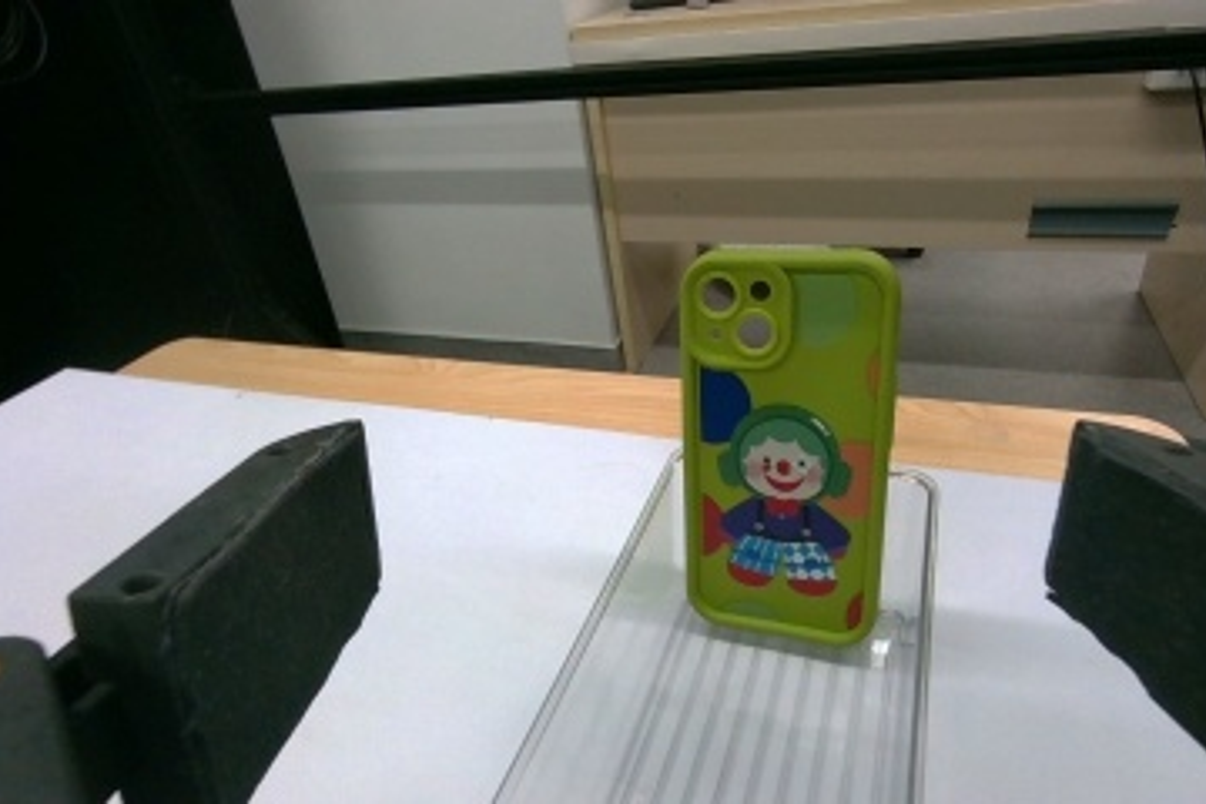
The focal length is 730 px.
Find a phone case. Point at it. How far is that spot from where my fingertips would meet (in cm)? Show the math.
Where the fingertips would meet: at (701, 456), depth ≈ 11.2 cm
Phone case: at (785, 309), depth ≈ 24.9 cm
Ahead = object depth - fingertip depth = 24.9 - 11.2 = 13.7 cm
Right of the fingertips ≈ 4.0 cm
Down from the fingertips ≈ -4.0 cm
Total distance = sqrt(ahead^2 + right^2 + down^2) = sqrt(13.7^2 + 4.0^2 + (-4.0)^2) = 14.8 cm
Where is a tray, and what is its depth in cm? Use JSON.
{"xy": [698, 711], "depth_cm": 27.4}
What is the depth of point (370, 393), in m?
0.545
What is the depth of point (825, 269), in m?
0.241
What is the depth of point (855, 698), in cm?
27.1
